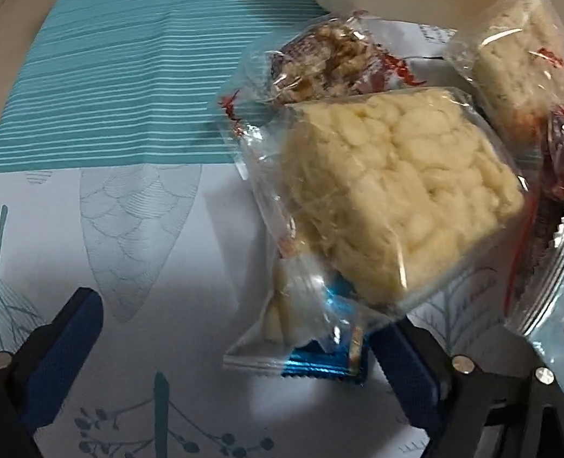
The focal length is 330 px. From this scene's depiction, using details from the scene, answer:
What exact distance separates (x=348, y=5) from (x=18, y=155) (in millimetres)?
213

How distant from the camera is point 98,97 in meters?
0.17

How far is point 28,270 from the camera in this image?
0.446ft

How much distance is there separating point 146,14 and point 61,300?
19.9 centimetres

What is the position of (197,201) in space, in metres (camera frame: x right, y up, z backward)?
(-0.039, 0.012, -0.151)

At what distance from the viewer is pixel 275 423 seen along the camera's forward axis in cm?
12.5

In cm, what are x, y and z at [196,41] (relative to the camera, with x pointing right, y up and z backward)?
(-5.1, 11.9, -18.2)

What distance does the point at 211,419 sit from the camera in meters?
0.12

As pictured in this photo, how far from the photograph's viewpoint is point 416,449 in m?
0.12

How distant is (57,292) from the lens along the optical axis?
0.14 metres

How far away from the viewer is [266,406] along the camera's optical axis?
127mm

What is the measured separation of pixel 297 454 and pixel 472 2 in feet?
0.80

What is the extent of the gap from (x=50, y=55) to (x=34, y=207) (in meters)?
0.12

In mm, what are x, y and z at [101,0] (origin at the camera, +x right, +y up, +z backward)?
(-139, 184, -192)

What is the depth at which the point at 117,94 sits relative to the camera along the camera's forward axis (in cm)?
17.3

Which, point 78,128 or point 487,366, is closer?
point 487,366

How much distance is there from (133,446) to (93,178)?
0.14 meters

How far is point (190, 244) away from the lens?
146 mm

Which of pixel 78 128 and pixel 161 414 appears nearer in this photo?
pixel 161 414

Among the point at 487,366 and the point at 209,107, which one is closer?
the point at 487,366

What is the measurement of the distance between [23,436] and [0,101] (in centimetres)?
147.8
